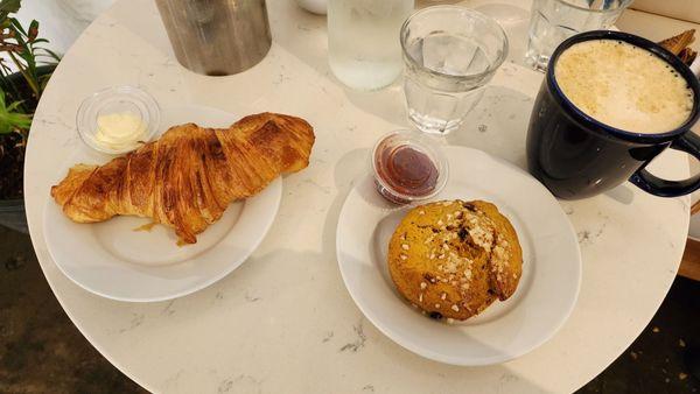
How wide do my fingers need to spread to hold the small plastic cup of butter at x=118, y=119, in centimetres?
I'd say 6.0 cm.

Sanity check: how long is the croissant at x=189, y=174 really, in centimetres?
Somewhere around 17.3 cm.

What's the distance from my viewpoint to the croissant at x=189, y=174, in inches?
It's roughly 18.0 in from the lens.

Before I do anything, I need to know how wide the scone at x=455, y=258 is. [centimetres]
That'd be about 8.1 cm.

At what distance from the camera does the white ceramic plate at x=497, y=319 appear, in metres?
Roughly 0.430 m from the viewpoint.

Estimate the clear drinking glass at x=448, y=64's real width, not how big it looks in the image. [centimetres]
I'd put it at 7.1 cm.

